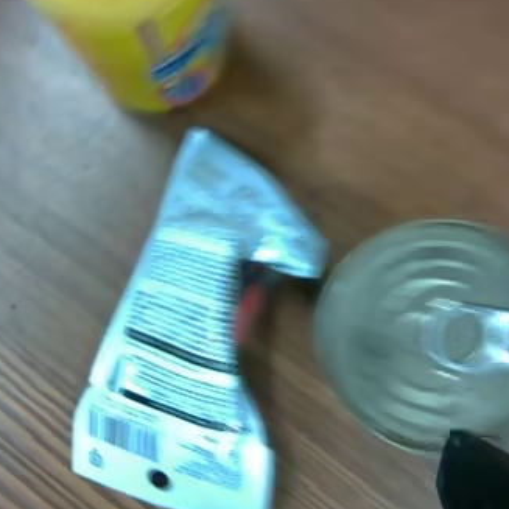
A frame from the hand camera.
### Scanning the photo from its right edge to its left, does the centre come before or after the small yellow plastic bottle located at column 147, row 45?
Before

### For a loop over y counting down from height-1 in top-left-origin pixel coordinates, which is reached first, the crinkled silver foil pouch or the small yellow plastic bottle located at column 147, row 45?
The crinkled silver foil pouch

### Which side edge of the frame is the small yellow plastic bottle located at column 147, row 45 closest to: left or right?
Left

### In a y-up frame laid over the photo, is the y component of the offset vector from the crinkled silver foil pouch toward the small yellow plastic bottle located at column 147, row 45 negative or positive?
Positive

